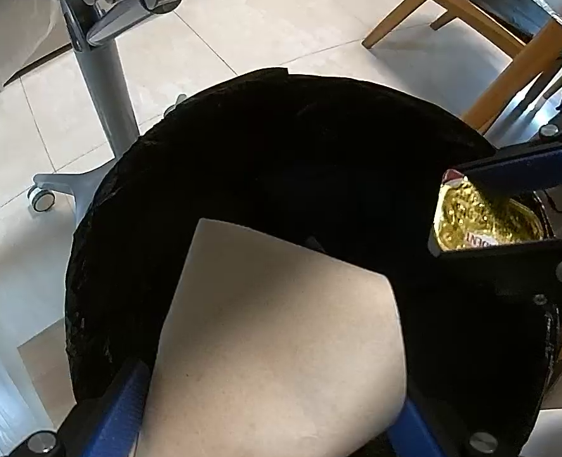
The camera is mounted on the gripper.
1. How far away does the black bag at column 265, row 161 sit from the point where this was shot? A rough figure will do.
226 mm or so.
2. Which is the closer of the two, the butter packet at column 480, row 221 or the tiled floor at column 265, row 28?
The butter packet, it seems.
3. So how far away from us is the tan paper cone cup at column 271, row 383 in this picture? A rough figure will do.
It's 89 mm away.
